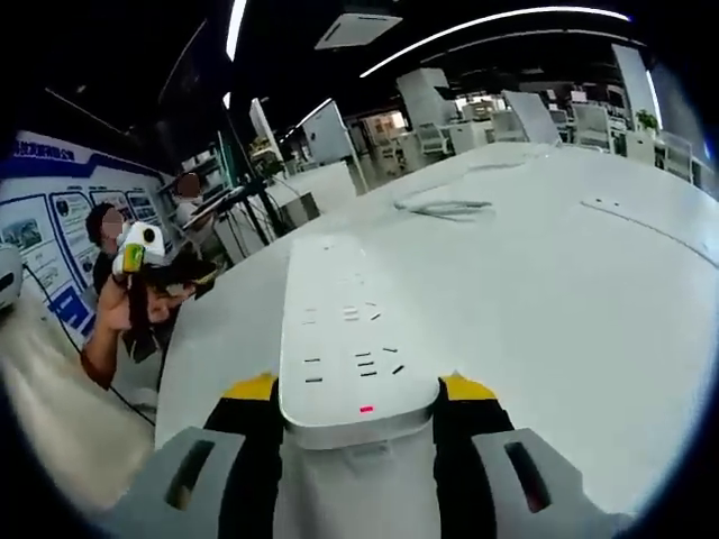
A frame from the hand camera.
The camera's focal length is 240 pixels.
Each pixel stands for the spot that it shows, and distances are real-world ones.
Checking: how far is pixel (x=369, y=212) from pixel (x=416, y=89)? 666.2 cm
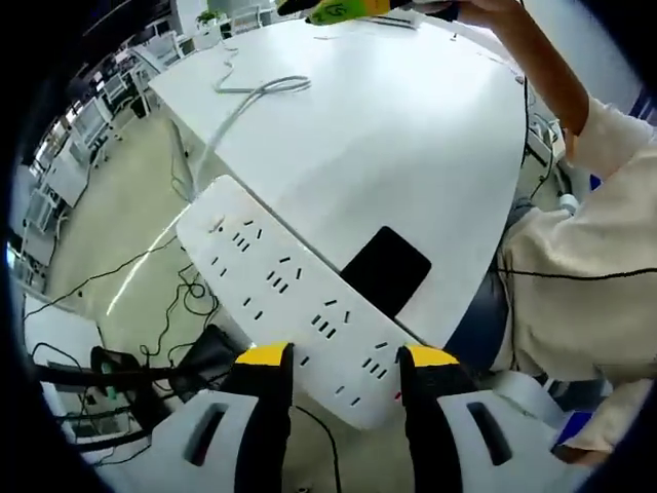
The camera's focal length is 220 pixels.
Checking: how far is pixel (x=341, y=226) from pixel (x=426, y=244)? 7.0 cm
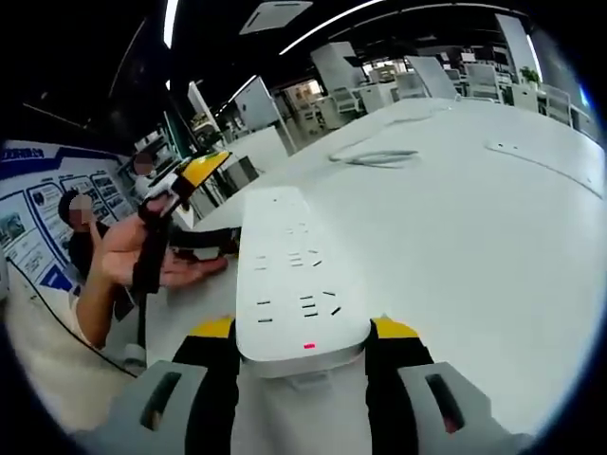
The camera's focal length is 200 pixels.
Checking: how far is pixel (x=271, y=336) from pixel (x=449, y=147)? 37.0 cm
